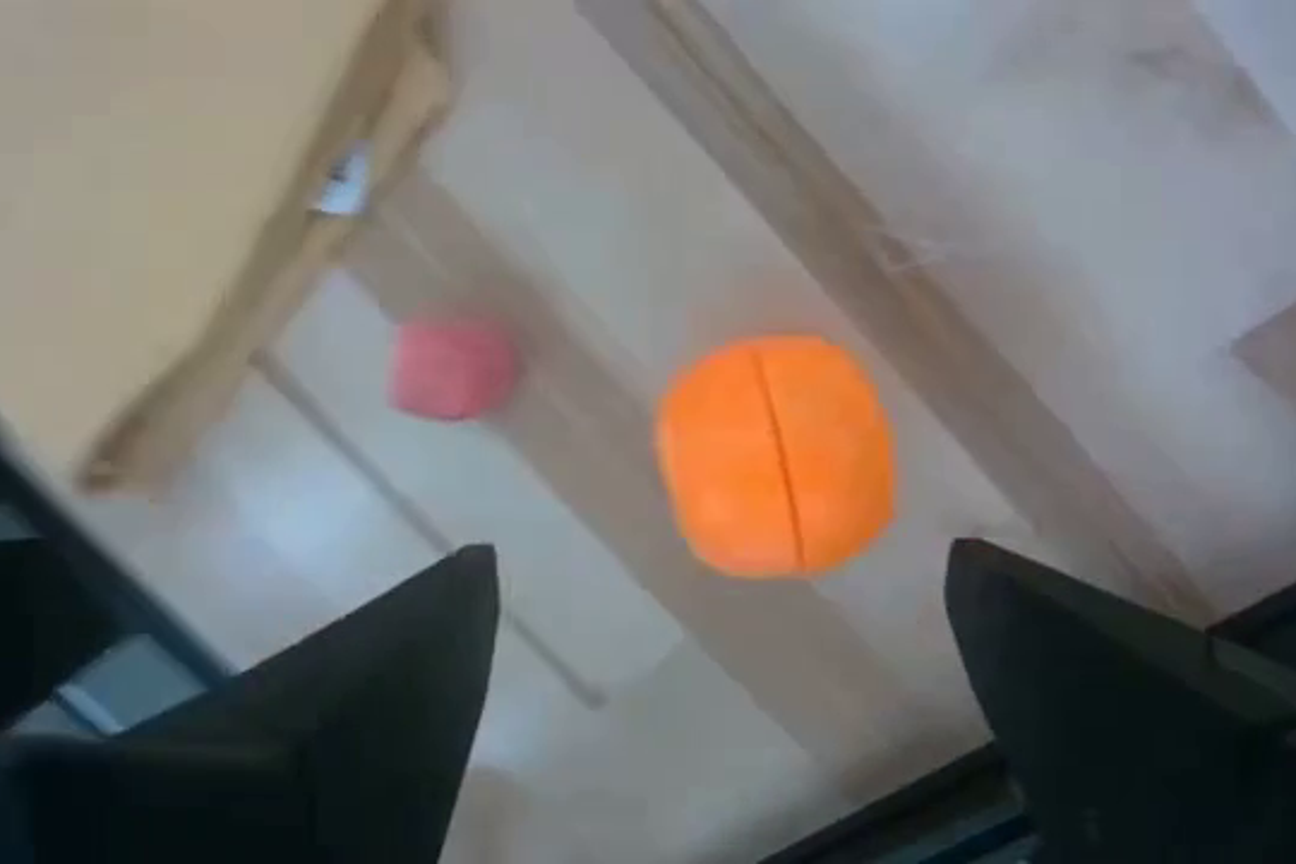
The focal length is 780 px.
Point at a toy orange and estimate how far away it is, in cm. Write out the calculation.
Position in the image: (774, 421)
Opposite edges: (742, 344), (814, 573)
Span in the image = √((814 - 742)² + (573 - 344)²) = 240 px
Physical span ≈ 4.8 cm
Depth = focal length · physical span / span in the image = 780 · 4.8 / 240 = 15.6 cm
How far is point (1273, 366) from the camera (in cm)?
16.8
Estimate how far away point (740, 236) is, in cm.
18.3
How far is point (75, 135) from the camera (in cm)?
19.5
